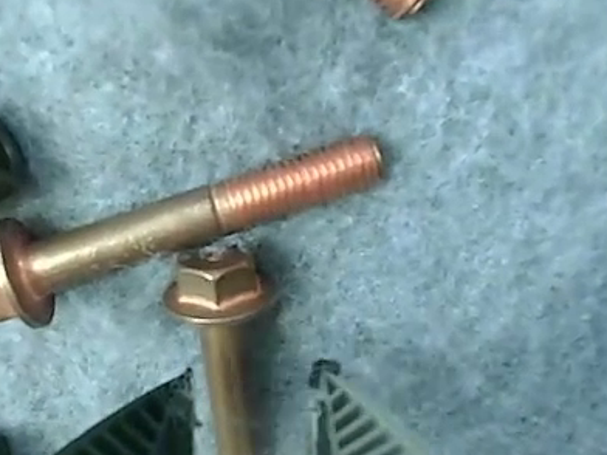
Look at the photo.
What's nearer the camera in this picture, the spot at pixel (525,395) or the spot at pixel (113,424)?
The spot at pixel (113,424).

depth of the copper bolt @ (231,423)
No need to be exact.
About 133 mm.

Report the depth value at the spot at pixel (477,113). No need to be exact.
About 124 mm.

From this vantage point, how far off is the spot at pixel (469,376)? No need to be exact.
About 142 mm.

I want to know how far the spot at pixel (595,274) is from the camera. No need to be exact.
About 135 mm.

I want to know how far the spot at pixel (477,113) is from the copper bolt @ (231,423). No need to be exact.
About 72 mm.

